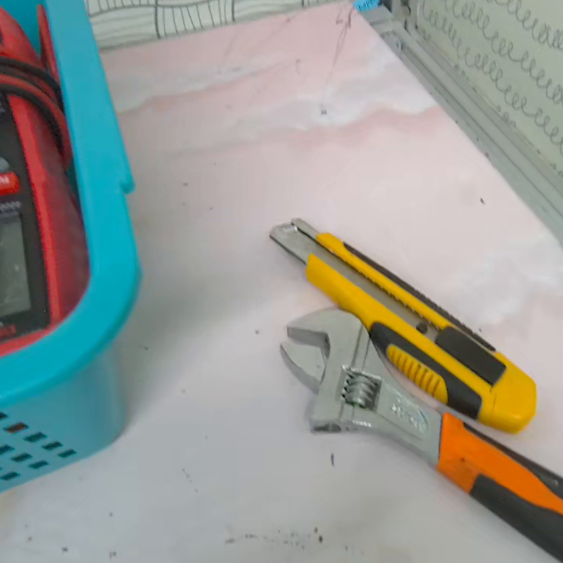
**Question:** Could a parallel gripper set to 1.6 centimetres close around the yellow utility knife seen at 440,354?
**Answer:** no

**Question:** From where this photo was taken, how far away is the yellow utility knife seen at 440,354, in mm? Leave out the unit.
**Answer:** 237

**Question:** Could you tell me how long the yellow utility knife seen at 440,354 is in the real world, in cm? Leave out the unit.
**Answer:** 16.0

